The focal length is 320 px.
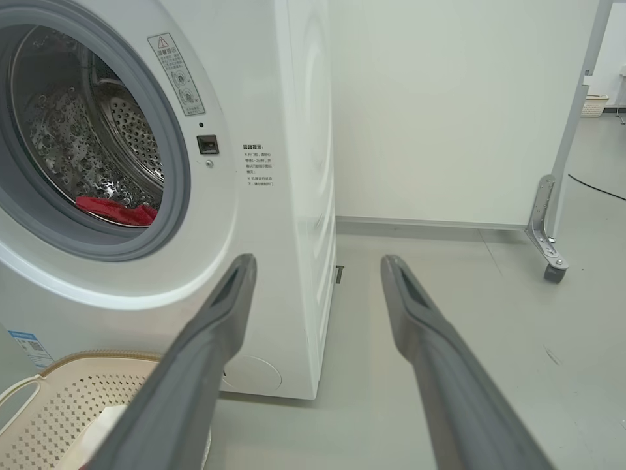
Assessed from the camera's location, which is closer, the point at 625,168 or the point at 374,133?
the point at 374,133

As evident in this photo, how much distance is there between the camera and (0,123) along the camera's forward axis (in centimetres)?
40.2

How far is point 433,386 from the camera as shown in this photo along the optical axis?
6.9 centimetres

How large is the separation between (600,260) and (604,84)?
228.5cm

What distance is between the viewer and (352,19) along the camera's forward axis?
0.691 m

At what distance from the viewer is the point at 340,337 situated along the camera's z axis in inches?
26.69

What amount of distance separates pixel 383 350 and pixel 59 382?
559mm

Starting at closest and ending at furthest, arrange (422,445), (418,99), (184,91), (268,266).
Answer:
(184,91), (268,266), (422,445), (418,99)

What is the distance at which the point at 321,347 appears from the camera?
0.572 m

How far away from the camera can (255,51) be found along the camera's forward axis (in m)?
0.270

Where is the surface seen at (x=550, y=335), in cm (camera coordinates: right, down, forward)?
(48.9, 20.6, 66.6)

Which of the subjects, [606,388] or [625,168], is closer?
[606,388]

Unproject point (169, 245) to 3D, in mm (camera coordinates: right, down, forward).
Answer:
(-187, 14, 414)

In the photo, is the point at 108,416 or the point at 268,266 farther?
the point at 108,416

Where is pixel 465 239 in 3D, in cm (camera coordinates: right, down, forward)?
(46.0, 1.5, 98.3)

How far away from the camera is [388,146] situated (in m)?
0.835

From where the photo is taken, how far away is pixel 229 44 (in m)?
0.269

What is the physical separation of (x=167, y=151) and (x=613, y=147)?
2.172 metres

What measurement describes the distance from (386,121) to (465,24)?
0.249 meters

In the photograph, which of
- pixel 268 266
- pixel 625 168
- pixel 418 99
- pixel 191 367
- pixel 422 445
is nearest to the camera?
pixel 191 367

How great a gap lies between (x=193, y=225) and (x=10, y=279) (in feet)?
1.070

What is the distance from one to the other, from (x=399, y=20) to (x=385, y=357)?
0.698 meters

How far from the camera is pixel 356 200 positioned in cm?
93.9
